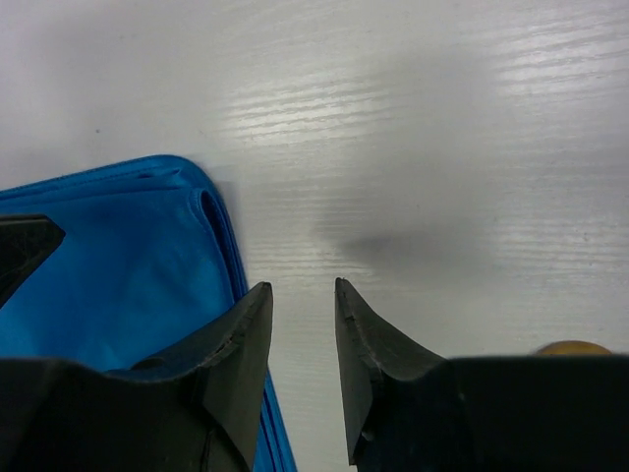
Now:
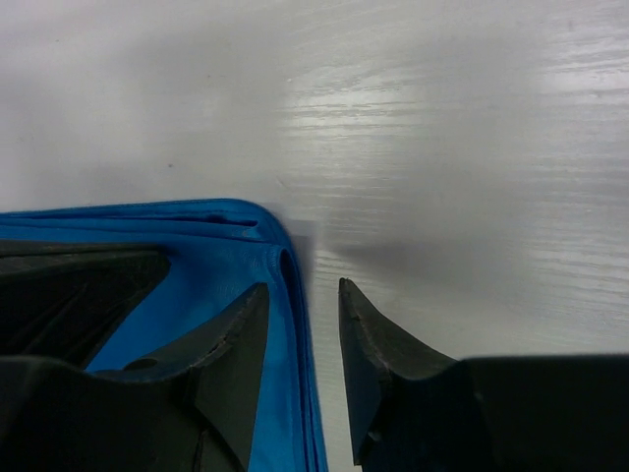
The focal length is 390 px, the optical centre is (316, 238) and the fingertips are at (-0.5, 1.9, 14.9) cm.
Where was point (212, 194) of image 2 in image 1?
[139, 153]
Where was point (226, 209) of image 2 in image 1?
[153, 166]
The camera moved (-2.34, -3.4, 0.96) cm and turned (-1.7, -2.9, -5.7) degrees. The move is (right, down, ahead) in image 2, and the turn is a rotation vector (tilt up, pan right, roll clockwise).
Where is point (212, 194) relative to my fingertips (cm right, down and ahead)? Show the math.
In image 1: (139, 153)
Lens distortion: small
Without the rotation = (139, 153) rotated by (1.7, 2.9, 5.7) degrees = (171, 127)
Disparity in y = 127 - 194 = -67 px
Pixels from centre = 127 - 238 = -111 px
Depth = (focal length × move down - pixels from centre × move ahead) / disparity = (390 × (-3.4) - (-111) × 0.96) / (-67) = (-1326 - (-106.56)) / (-67) = -1219.44 / (-67) = 18.2 cm
Right of the camera = (x - centre x) × depth / focal length = (212 - 316) × 18.2 / 390 = -4.9 cm
Down from the camera = (y - centre y) × depth / focal length = (194 - 238) × 18.2 / 390 = -2.1 cm
From the fingertips = (right, down, depth) - fingertips = (-4.9, -2.1, 18.2) - (-0.5, 1.9, 14.9) = (-4.4, -4.0, 3.3) cm
If I closed now, would that point be between the fingertips? no
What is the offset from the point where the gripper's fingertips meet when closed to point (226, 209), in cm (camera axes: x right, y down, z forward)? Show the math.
In image 1: (153, 166)
Lens distortion: small
Without the rotation = (153, 166) rotated by (1.7, 2.9, 5.7) degrees = (183, 141)
Disparity in y = 141 - 209 = -68 px
Pixels from centre = 141 - 238 = -97 px
Depth = (focal length × move down - pixels from centre × move ahead) / disparity = (390 × (-3.4) - (-97) × 0.96) / (-68) = (-1326 - (-93.12)) / (-68) = -1232.88 / (-68) = 18.1 cm
Right of the camera = (x - centre x) × depth / focal length = (226 - 316) × 18.1 / 390 = -4.2 cm
Down from the camera = (y - centre y) × depth / focal length = (209 - 238) × 18.1 / 390 = -1.3 cm
From the fingertips = (right, down, depth) - fingertips = (-4.2, -1.3, 18.1) - (-0.5, 1.9, 14.9) = (-3.7, -3.2, 3.2) cm
If I closed now, would that point be between the fingertips? no
